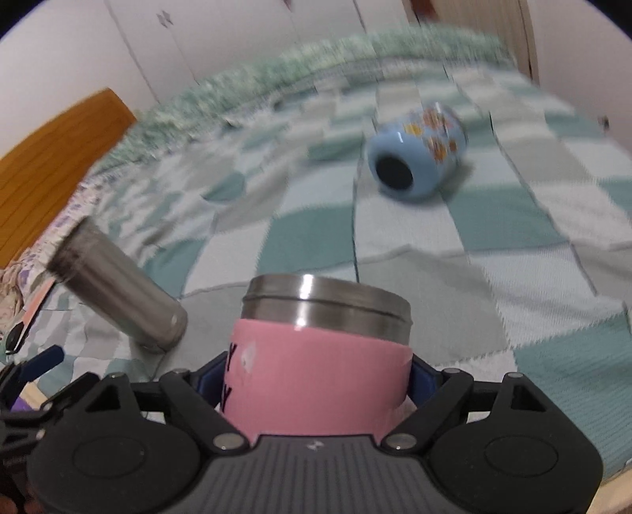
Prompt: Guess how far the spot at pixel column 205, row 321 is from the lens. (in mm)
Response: 265 millimeters

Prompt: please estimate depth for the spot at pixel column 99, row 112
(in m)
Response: 1.254 meters

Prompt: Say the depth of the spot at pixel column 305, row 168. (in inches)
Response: 15.3 inches

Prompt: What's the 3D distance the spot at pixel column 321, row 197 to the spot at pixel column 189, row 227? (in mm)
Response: 200 millimeters

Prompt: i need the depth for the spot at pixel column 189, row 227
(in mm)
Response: 393 millimeters

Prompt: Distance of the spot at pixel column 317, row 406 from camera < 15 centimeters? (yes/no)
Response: yes

